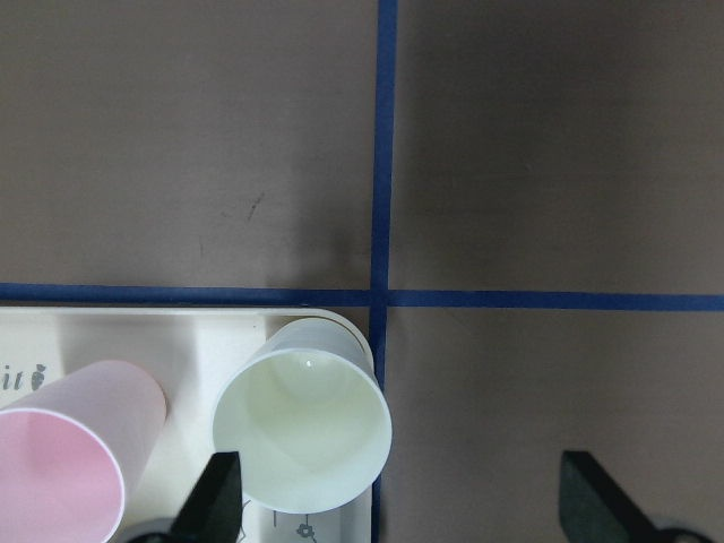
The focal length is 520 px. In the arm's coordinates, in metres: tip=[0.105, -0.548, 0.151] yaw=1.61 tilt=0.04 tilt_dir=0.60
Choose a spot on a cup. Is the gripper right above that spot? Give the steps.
Cup: pixel (302, 413)
Going straight down, the gripper lands at: (383, 337)
Error right in the picture ≈ -0.048 m
Error up in the picture ≈ -0.042 m
Picture right, in the arm's axes = (cos(yaw), sin(yaw)) = (cos(1.61), sin(1.61)) = (-0.039, 0.999)
Picture up, in the arm's axes = (-sin(yaw), cos(yaw)) = (-0.999, -0.039)
Move = error right × picture right + error up × picture up = -0.048 × (-0.039, 0.999) + (-0.042) × (-0.999, -0.039) = (0.044, -0.046) m
Goal = tip + move = (0.105, -0.548) + (0.044, -0.046) = (0.149, -0.594) m
Distance to move = √(0.044² + (-0.046)²) = 0.064 m
Lined up (within 0.02 m)? 0.064 ≥ 0.02, so no
